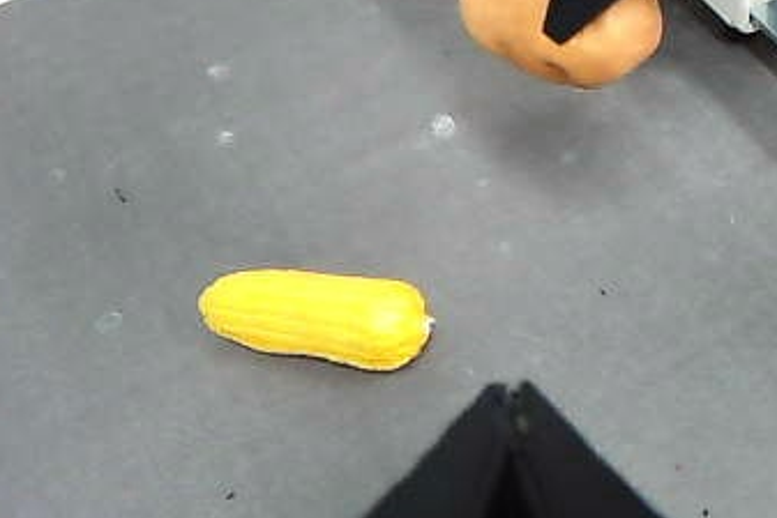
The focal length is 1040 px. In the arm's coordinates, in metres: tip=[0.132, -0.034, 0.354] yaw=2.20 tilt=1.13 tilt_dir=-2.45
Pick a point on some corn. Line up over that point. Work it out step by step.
Corn: pixel (319, 316)
Spot straight below the gripper: below the image
Gap right in the image ~ -0.144 m
Gap up in the image ~ 0.272 m
Image right, in the arm's axes = (cos(yaw), sin(yaw)) = (cos(2.20), sin(2.20)) = (-0.589, 0.808)
Image up, in the arm's axes = (-sin(yaw), cos(yaw)) = (-0.808, -0.589)
Move = gap right * image right + gap up * image up = -0.144 * (-0.589, 0.808) + 0.272 * (-0.808, -0.589) = (-0.135, -0.277) m
Goal = tip + move = (0.132, -0.034) + (-0.135, -0.277) = (-0.003, -0.311) m
Distance to move = sqrt((-0.135)**2 + (-0.277)**2) = 0.308 m
Lined up to begin with (within 0.02 m)? 0.308 >= 0.02, so no
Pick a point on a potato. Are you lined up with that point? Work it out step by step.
Potato: pixel (538, 8)
Spot straight below the gripper: below the image
Gap right in the image ~ -0.011 m
Gap up in the image ~ 0.332 m
Image right, in the arm's axes = (cos(yaw), sin(yaw)) = (cos(2.20), sin(2.20)) = (-0.589, 0.808)
Image up, in the arm's axes = (-sin(yaw), cos(yaw)) = (-0.808, -0.589)
Move = gap right * image right + gap up * image up = -0.011 * (-0.589, 0.808) + 0.332 * (-0.808, -0.589) = (-0.262, -0.204) m
Goal = tip + move = (0.132, -0.034) + (-0.262, -0.204) = (-0.130, -0.238) m
Distance to move = sqrt((-0.262)**2 + (-0.204)**2) = 0.332 m
Lined up (within 0.02 m)? 0.332 >= 0.02, so no
